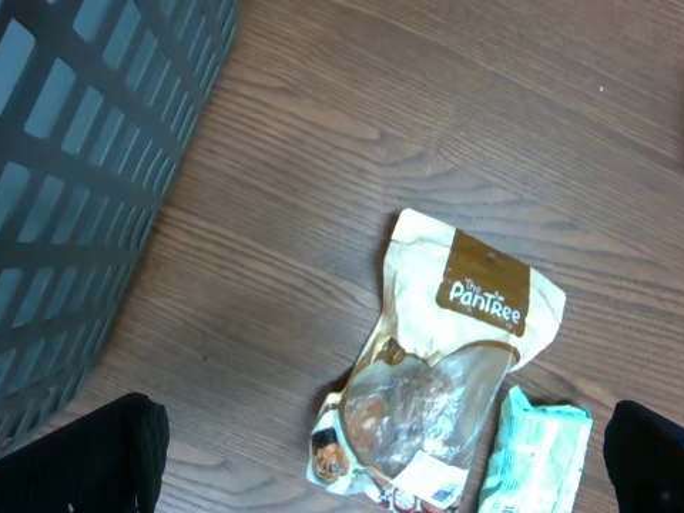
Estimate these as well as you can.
Operator: Tell me whether the jaws would still fall short of the grey slatted basket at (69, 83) once pushed 7 inches along their axis.
Robot: Nope
Operator: Camera view: the PaniTree treat pouch at (473, 308) left or right of the gripper?
Robot: right
Operator: Would the PaniTree treat pouch at (473, 308) remain out ahead of the end effector after it moves 6 inches forward?
Robot: Yep
Operator: sideways and vertical correction to aim the gripper at the grey slatted basket, in inches? Count right and up as positive.
Robot: -4.4, +2.2
